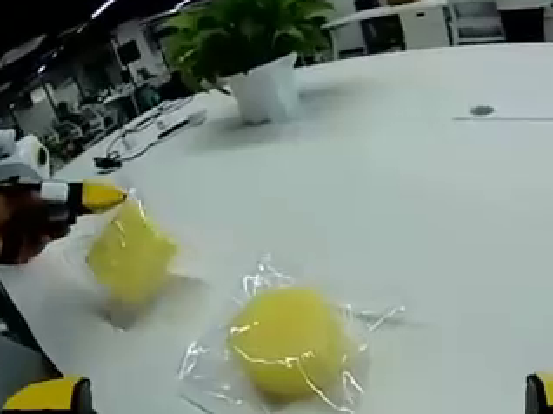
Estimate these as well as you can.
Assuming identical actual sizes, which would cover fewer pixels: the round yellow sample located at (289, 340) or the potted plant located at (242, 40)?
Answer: the potted plant
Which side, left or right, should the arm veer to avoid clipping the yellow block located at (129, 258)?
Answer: right
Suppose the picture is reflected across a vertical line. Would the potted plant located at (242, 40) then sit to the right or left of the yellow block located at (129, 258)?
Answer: left
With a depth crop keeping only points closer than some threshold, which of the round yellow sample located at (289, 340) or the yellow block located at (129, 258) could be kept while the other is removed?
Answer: the round yellow sample
